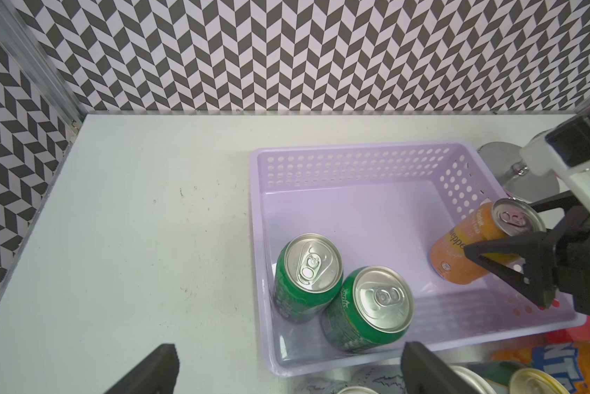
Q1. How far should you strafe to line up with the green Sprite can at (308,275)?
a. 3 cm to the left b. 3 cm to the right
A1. b. 3 cm to the right

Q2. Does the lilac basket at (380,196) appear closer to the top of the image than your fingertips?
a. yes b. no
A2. a. yes

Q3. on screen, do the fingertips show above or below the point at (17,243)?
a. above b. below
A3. b. below

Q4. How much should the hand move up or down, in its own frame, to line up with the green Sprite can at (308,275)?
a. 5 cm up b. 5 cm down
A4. b. 5 cm down

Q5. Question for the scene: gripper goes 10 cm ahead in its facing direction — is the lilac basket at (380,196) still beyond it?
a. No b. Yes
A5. b. Yes

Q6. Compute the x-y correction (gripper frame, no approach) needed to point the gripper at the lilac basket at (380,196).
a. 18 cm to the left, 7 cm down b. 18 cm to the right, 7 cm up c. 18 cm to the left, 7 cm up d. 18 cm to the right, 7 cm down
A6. d. 18 cm to the right, 7 cm down

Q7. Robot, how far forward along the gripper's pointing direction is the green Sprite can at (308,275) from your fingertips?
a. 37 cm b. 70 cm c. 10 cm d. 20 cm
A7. c. 10 cm

